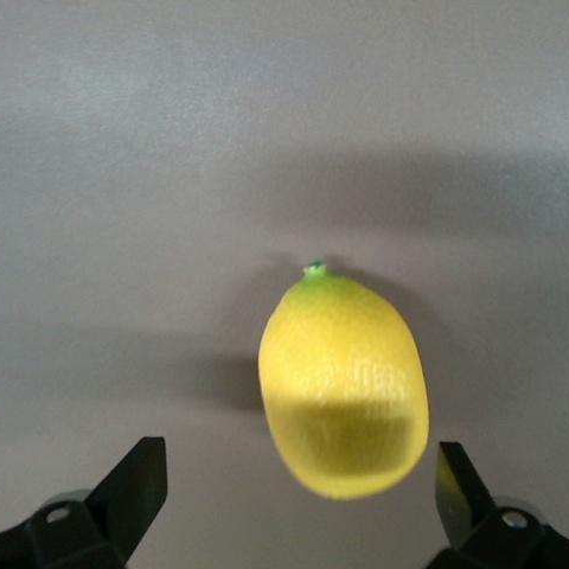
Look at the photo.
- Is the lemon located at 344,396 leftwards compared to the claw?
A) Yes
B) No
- B) No
